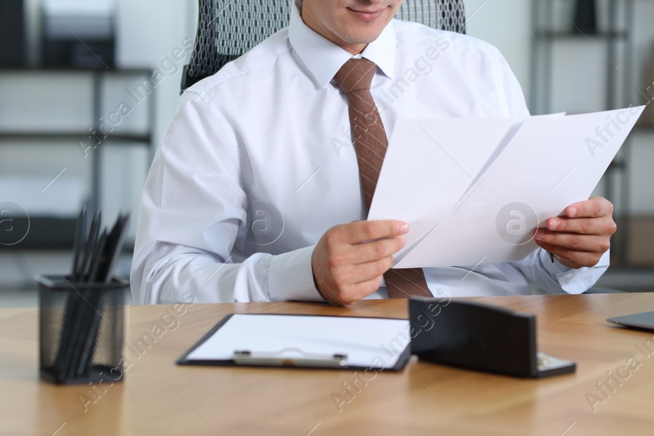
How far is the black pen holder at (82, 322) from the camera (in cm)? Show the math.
Opposite edges: (69, 275), (69, 383)
True size: about 14.2 cm
Apparent size = 383 - 275 = 108 px
Focal length: about 2480 px
Depth = focal length * true size / apparent size = 2480 * 14.2 / 108 = 326.1 cm
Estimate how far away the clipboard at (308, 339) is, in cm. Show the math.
Opposite edges: (196, 343), (411, 350)
True size: about 32.1 cm
Apparent size = sqrt((411 - 196)^2 + (350 - 343)^2) = 215 px
Depth = focal length * true size / apparent size = 2480 * 32.1 / 215 = 370.3 cm
